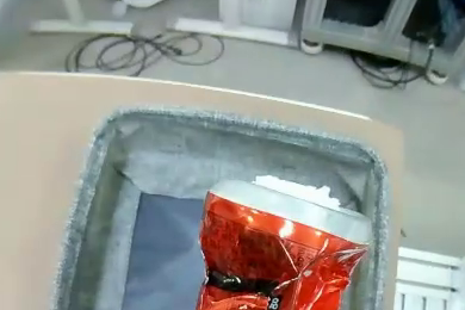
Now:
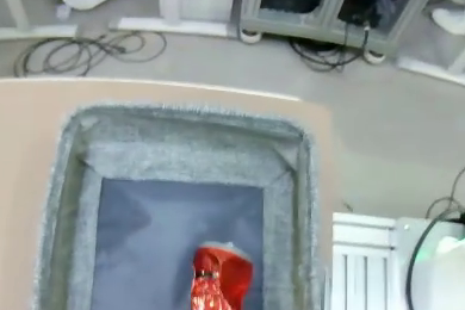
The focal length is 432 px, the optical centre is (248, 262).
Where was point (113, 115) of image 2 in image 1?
[157, 122]
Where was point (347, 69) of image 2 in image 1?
[409, 88]
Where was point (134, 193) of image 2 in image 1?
[175, 213]
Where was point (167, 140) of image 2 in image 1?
[217, 155]
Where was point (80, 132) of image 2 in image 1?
[118, 139]
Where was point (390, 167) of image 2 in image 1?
[447, 193]
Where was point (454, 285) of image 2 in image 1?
out of view
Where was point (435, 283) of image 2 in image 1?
out of view
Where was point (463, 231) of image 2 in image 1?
out of view
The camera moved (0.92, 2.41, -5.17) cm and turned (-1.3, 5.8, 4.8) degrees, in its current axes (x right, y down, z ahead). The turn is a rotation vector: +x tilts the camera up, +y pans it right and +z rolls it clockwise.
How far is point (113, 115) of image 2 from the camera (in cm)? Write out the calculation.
Match in image 1: (157, 122)
Lens distortion: too large to triangulate
Estimated depth ≈ 35.5 cm
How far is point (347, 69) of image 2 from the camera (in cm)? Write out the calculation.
Match in image 1: (409, 88)
Lens distortion: too large to triangulate
Estimated depth ≈ 151.7 cm
